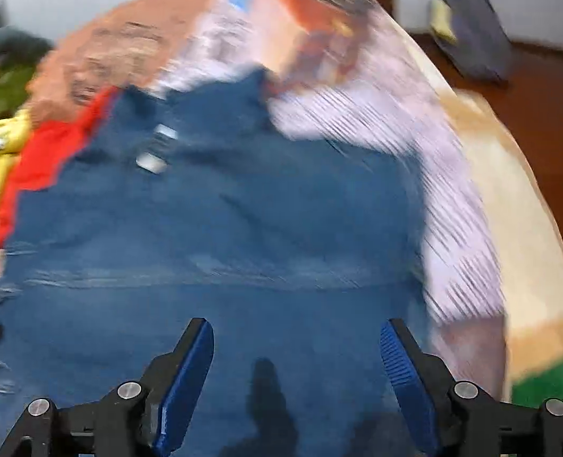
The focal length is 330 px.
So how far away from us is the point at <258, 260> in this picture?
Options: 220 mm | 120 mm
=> 220 mm
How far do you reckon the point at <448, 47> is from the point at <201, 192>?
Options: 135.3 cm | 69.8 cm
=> 135.3 cm
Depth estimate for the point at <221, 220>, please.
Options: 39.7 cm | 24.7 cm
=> 24.7 cm
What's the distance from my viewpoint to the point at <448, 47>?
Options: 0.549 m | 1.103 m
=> 1.103 m
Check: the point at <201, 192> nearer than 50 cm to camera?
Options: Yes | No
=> Yes
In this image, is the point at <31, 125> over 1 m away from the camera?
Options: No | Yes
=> No
